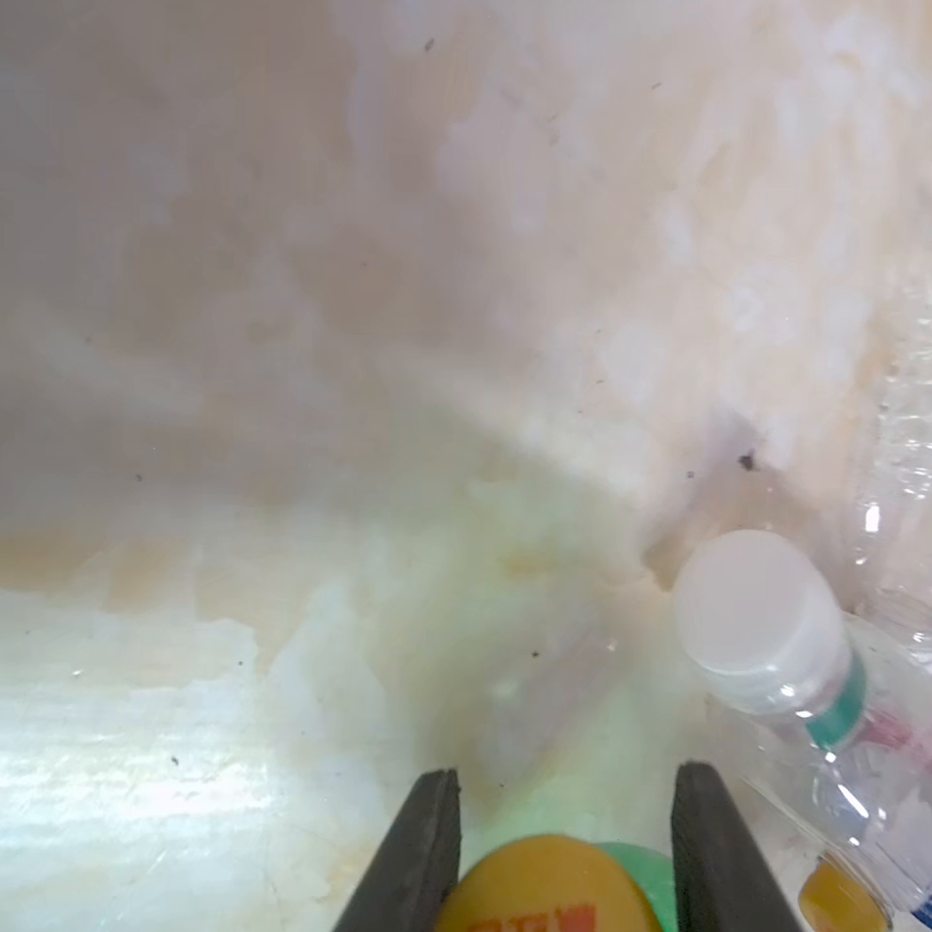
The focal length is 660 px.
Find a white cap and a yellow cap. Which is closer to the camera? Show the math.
White cap: pixel (758, 614), depth ≈ 15.9 cm
Yellow cap: pixel (843, 911), depth ≈ 25.2 cm
Compare the depths: 15.9 < 25.2
Closer to the camera: white cap
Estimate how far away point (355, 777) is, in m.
0.142
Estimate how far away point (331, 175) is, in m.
0.111
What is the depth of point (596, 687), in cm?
18.4
